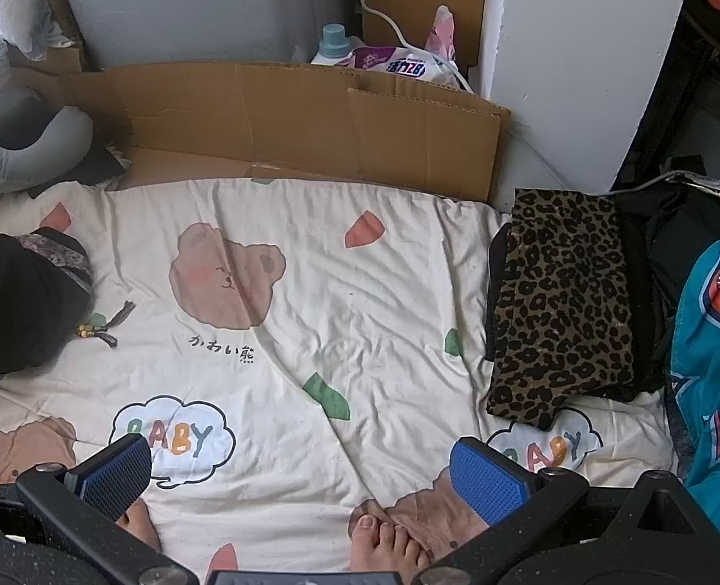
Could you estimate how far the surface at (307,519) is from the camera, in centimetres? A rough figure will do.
~53 centimetres

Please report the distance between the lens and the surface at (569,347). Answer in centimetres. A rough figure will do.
~58 centimetres

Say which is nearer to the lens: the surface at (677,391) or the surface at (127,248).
The surface at (677,391)

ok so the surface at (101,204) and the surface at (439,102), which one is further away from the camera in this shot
The surface at (101,204)

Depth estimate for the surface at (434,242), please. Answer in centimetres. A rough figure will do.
~72 centimetres

